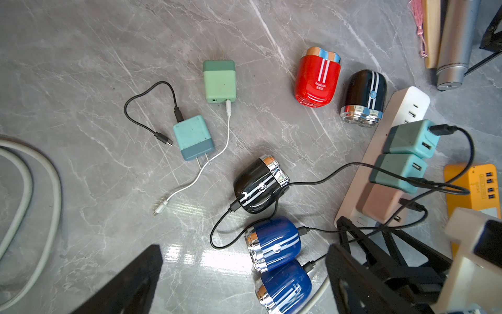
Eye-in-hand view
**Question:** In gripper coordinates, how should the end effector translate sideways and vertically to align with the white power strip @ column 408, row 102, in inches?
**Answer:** You'd move 9.0in right and 1.5in up.

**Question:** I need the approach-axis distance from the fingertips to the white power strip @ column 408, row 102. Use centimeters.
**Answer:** The white power strip @ column 408, row 102: 18.6cm.

